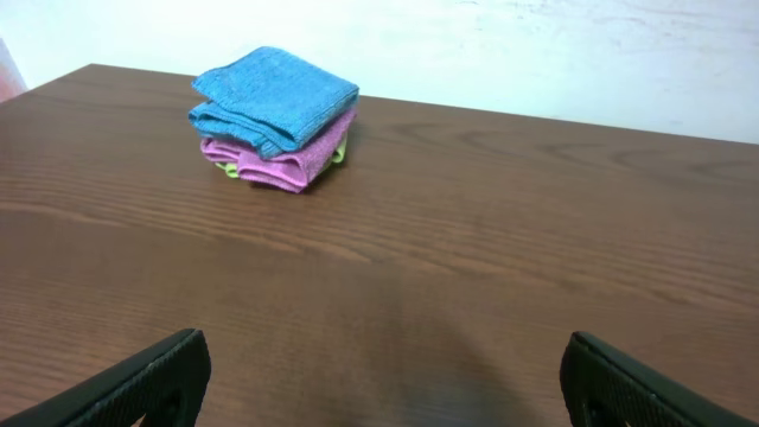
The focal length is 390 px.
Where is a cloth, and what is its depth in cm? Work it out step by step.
Location: (275, 96)
Edge pixels: (200, 76), (324, 124)
Apparent span = sqrt((324 - 200)^2 + (124 - 76)^2) = 133 px
Physical span: about 13.0 cm
Depth = focal length * physical span / apparent span = 390 * 13.0 / 133 = 38.1 cm
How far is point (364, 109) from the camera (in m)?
0.568
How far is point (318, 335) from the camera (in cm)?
27.0
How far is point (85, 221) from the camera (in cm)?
34.0
